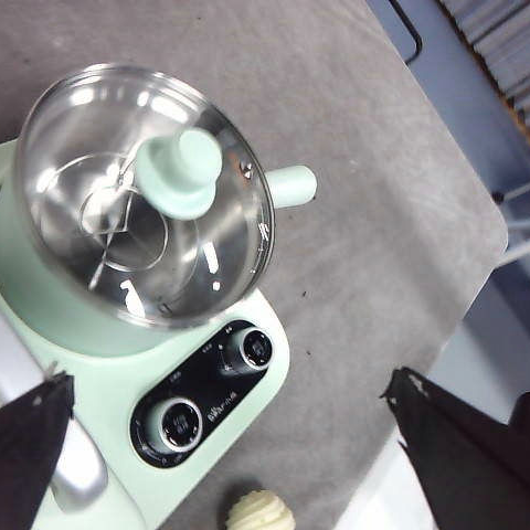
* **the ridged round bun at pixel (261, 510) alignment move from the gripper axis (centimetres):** right: 2 / down: 24
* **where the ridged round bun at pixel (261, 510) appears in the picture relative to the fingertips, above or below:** below
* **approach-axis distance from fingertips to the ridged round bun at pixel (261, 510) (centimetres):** 19
